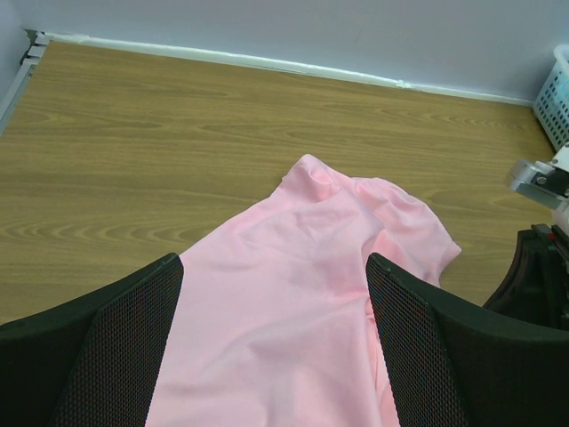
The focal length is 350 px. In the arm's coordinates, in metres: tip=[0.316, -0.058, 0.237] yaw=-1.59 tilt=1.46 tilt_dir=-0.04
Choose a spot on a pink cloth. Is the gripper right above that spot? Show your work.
Pink cloth: at (273, 344)
Going straight down, the gripper lands at: (235, 364)
Offset right in the picture ≈ 0.036 m
Offset up in the picture ≈ 0.020 m
Picture right, in the arm's axes = (cos(yaw), sin(yaw)) = (cos(-1.59), sin(-1.59)) = (-0.019, -1.000)
Picture up, in the arm's axes = (-sin(yaw), cos(yaw)) = (1.000, -0.019)
Move = offset right · picture right + offset up · picture up = 0.036 · (-0.019, -1.000) + 0.020 · (1.000, -0.019) = (0.019, -0.036) m
New position = tip + move = (0.316, -0.058) + (0.019, -0.036) = (0.335, -0.094) m
Length of the move = √(0.019² + (-0.036)²) = 0.041 m
Lined up (within 0.02 m)? 0.041 ≥ 0.02, so no
